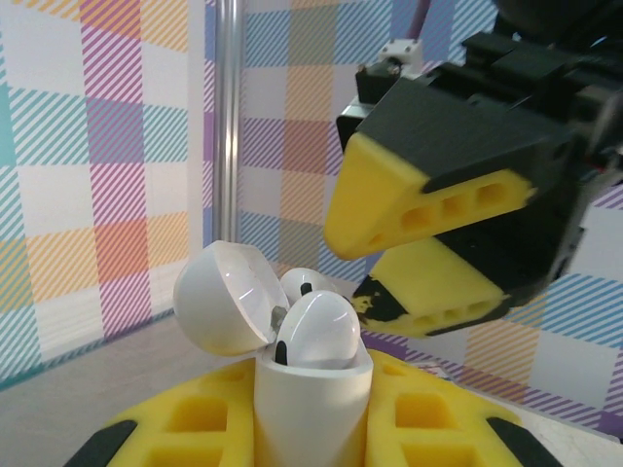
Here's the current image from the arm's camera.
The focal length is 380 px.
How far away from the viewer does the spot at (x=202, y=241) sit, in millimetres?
742
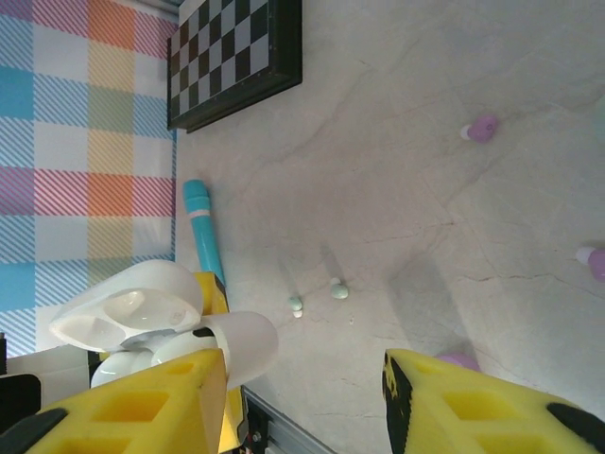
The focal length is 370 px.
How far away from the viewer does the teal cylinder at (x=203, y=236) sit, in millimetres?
639
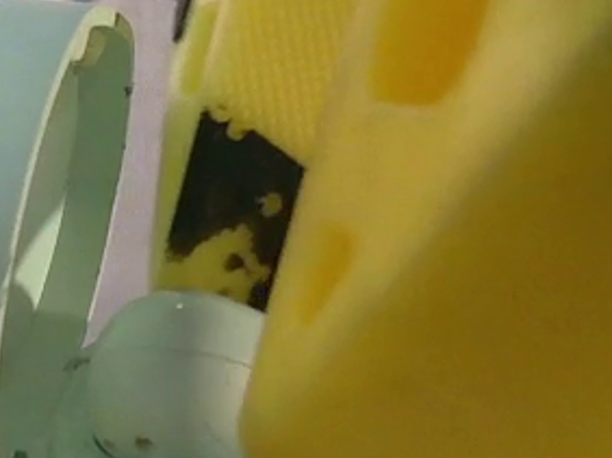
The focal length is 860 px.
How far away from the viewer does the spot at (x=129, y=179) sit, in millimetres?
531
